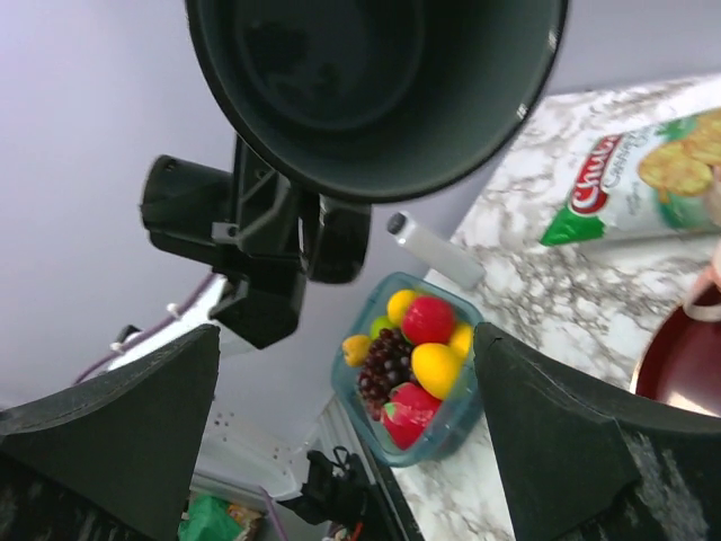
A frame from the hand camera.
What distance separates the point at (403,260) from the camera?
Close to 36.0 in.
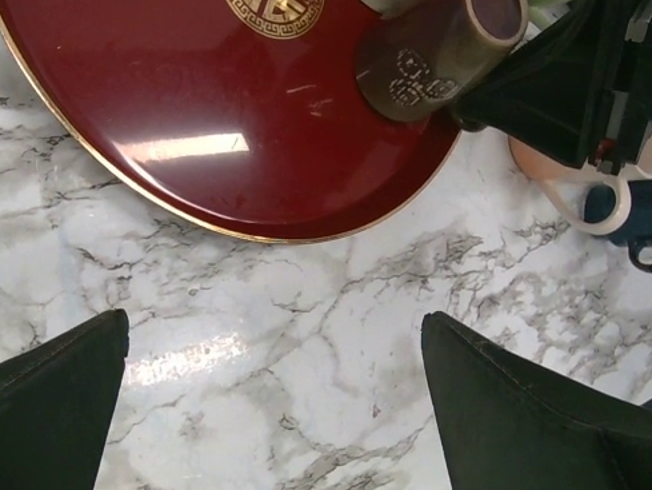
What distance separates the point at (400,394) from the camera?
Close to 14.3 in.
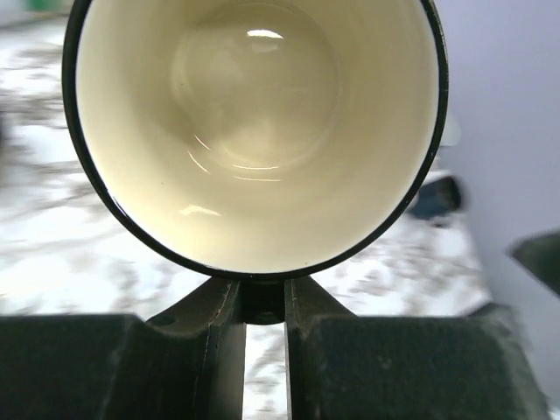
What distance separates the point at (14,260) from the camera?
Close to 11.9 in.
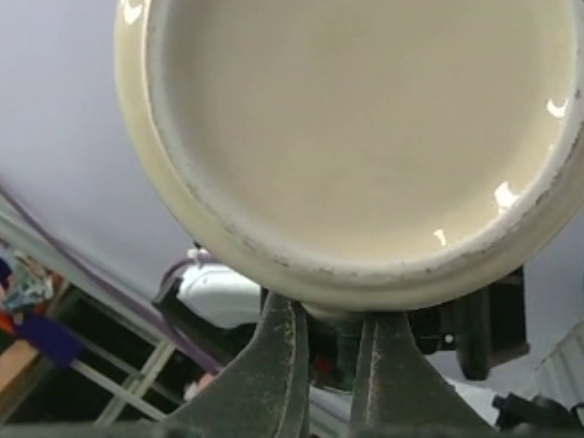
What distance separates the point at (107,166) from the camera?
Close to 33.4 in.
